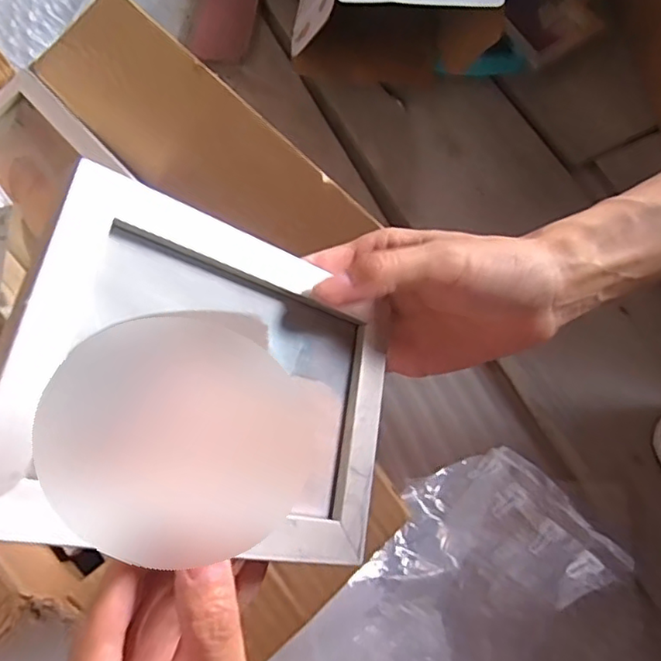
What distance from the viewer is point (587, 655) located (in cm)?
53.4

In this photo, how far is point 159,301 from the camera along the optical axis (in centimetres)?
21.4

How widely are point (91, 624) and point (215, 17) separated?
76.5 centimetres

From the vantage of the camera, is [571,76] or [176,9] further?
[176,9]

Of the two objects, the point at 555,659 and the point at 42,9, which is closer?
the point at 555,659

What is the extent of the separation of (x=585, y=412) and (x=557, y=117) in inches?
13.66

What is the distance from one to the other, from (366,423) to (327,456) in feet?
0.072

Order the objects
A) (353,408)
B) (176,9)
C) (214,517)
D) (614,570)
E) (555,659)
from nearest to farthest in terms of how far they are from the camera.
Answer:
(214,517), (353,408), (614,570), (555,659), (176,9)

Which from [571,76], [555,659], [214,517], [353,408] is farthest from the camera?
[571,76]

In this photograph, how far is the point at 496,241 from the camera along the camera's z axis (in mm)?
264

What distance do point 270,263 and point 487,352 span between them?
119 mm

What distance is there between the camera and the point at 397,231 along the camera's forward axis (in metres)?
0.279

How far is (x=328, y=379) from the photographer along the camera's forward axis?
0.859ft

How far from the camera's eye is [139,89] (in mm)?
431

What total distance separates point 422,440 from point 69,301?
451 mm

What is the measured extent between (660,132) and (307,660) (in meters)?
0.663

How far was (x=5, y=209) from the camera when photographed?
352 millimetres

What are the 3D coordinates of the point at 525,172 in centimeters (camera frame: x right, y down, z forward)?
(22.7, -18.6, 66.7)

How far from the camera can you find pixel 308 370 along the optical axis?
255 mm

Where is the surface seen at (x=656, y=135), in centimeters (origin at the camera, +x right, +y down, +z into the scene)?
(39.0, -23.4, 67.0)

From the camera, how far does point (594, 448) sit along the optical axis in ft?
1.896

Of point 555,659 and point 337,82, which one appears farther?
point 337,82

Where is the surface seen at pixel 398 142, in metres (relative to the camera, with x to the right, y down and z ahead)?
(0.084, -0.231, 0.701)
